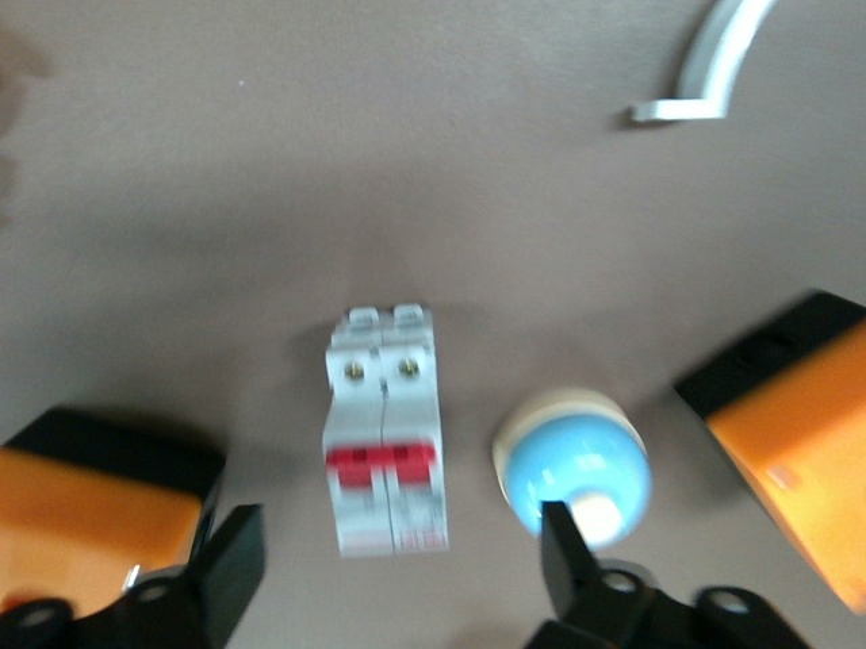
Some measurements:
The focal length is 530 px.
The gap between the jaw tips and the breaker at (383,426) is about 0.03 m.
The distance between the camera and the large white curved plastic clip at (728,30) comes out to 0.16 m.
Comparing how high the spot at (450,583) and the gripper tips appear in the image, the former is lower.
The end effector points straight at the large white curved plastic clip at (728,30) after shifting 0.10 m to the right and 0.15 m up.
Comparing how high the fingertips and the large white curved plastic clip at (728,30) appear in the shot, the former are lower.
